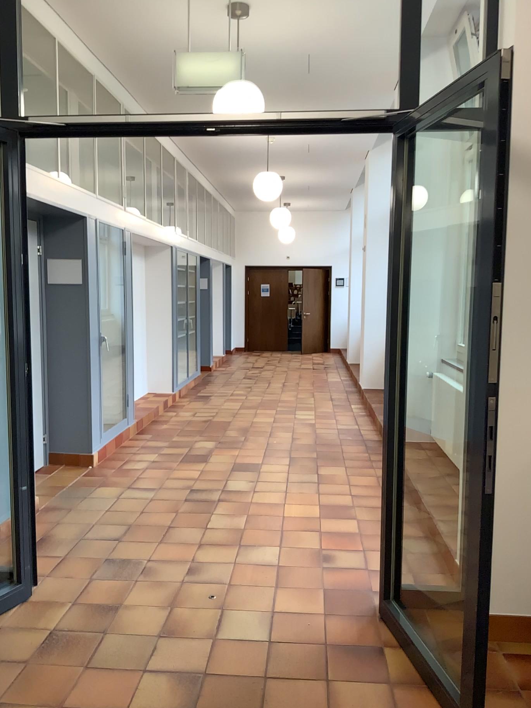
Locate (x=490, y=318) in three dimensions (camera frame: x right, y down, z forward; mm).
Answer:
(714, -112, 1974)

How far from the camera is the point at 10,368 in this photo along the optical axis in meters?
3.40

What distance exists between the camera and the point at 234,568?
344cm

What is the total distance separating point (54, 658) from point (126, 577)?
0.73 metres

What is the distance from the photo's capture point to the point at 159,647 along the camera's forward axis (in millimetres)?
2687

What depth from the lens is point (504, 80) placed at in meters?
2.02

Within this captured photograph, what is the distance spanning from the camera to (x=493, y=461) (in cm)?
212

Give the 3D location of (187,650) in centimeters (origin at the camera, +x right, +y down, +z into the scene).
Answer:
(-33, 127, 267)

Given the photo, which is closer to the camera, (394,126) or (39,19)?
(394,126)

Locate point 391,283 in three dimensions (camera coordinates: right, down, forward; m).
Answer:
(0.57, -0.32, 2.82)

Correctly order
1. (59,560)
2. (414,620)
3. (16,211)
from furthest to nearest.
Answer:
(59,560) → (16,211) → (414,620)

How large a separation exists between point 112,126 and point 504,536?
257 centimetres

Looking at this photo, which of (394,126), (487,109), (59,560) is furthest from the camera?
(59,560)

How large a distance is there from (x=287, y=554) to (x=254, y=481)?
1.29 m

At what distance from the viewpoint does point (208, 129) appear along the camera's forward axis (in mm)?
2951

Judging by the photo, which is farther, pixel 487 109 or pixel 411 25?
pixel 411 25

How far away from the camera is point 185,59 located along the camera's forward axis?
309cm

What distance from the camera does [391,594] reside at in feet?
9.66

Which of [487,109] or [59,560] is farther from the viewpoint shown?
[59,560]

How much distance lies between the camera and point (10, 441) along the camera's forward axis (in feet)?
12.0

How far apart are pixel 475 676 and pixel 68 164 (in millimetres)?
4494

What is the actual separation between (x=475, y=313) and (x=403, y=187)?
1034 mm

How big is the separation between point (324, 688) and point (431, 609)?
0.72 metres
